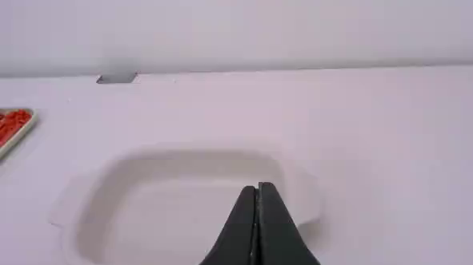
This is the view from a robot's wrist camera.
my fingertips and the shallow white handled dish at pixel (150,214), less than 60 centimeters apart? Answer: Yes
